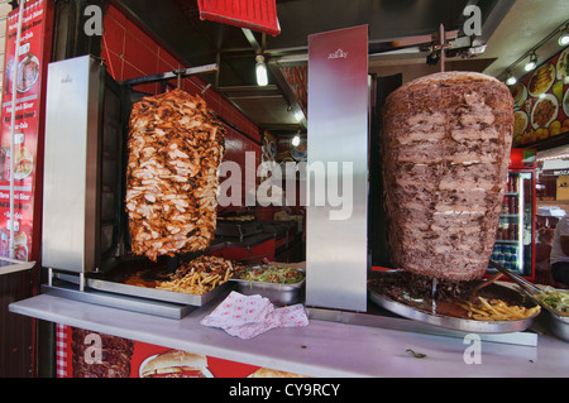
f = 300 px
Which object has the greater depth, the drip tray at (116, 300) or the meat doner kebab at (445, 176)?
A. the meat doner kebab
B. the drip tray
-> B
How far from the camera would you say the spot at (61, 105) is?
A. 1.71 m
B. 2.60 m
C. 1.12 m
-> C
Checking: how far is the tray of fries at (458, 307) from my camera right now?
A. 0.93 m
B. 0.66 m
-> A
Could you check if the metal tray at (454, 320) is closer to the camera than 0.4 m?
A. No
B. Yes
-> A
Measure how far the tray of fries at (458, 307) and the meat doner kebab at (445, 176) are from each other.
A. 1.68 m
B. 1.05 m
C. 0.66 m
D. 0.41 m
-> D
